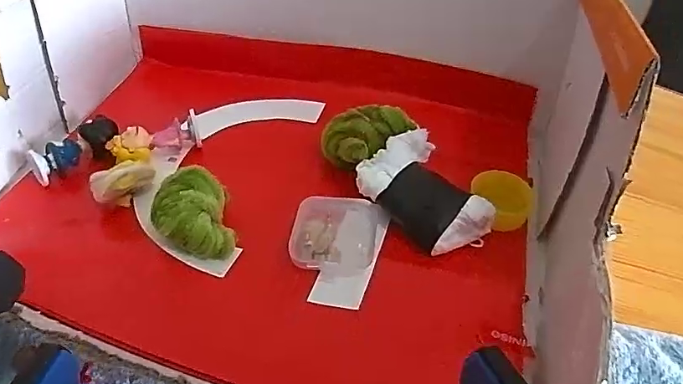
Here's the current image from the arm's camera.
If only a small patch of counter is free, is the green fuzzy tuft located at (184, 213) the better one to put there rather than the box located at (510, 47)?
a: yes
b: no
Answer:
a: yes
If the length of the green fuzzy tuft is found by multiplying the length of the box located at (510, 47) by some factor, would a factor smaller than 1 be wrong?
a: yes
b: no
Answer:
b: no
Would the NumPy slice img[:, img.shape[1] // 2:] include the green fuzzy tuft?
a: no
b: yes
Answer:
a: no
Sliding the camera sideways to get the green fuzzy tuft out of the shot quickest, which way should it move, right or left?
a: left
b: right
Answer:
b: right
